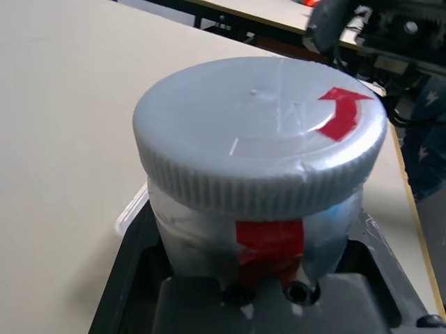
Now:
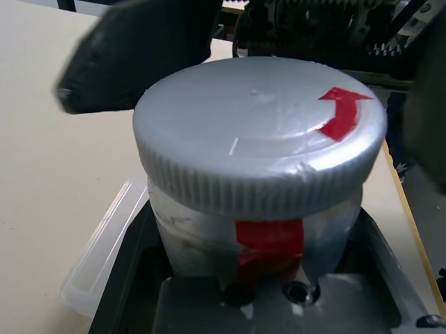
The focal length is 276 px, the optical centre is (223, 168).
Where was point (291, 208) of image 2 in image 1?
on the gripper
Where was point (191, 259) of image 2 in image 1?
on the gripper
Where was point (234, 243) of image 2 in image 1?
on the gripper
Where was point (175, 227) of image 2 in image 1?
on the gripper
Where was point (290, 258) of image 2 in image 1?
on the gripper
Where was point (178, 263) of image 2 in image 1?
on the gripper
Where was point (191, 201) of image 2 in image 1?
on the gripper
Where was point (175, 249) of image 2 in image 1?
on the gripper
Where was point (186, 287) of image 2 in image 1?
on the gripper
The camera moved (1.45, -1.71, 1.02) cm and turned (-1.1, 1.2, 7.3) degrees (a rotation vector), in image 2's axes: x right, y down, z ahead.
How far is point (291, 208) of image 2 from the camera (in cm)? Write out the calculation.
Same point in image 1: it moves with the camera, so can't triangulate
Depth ≈ 5.8 cm
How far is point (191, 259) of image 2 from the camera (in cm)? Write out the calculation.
Same point in image 1: it moves with the camera, so can't triangulate
Depth ≈ 7.3 cm
